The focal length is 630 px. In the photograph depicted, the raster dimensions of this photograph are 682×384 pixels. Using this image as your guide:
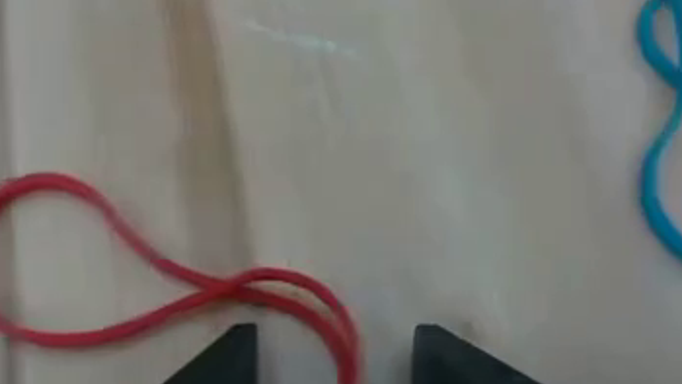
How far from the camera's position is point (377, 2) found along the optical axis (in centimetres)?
14.4

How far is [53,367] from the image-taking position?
0.101 metres

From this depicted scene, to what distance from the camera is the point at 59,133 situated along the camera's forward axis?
120 millimetres

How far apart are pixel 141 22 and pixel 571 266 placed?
0.100m

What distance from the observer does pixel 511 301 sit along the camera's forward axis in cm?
11.8

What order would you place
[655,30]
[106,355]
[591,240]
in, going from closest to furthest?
[106,355], [591,240], [655,30]

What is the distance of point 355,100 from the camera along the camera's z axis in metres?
0.133

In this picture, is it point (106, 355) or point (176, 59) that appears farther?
point (176, 59)

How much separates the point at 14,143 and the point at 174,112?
31mm

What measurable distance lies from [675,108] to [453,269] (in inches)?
2.50

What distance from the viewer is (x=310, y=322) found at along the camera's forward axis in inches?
4.34

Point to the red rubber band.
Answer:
[73,285]

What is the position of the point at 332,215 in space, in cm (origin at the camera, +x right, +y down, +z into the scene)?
(-0.2, 0.5, 12.1)

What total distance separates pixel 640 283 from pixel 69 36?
0.124 metres

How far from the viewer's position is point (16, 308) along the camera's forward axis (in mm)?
104

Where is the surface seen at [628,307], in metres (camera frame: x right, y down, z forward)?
(0.053, 0.022, 0.121)

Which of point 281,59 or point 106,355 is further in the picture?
point 281,59

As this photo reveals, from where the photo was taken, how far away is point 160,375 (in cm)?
10.3
